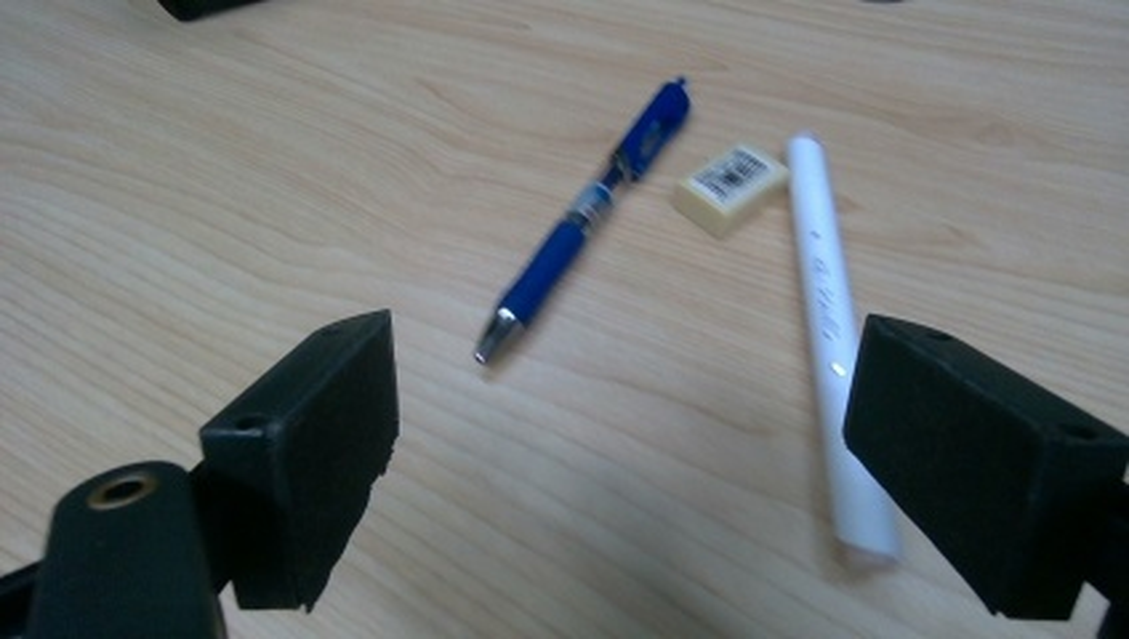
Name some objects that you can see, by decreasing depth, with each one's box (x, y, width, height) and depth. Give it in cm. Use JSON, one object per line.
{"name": "blue pen", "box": [474, 77, 216, 288], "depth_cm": 21.9}
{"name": "white eraser", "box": [674, 144, 114, 96], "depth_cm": 19.0}
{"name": "white marker pen", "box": [788, 133, 112, 429], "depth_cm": 12.9}

